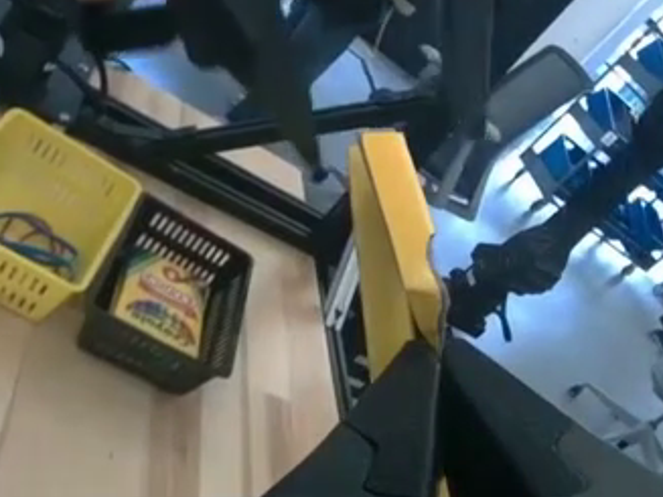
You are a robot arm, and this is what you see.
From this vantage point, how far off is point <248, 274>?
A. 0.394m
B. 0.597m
B
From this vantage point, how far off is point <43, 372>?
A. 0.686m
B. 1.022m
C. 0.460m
C
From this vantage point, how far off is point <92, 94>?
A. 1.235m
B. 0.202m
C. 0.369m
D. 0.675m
D
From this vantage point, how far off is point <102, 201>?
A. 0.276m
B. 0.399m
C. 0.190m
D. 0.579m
D
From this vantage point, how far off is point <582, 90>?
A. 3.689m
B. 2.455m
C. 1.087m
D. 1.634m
B
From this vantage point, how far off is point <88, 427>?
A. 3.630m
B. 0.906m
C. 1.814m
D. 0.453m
D
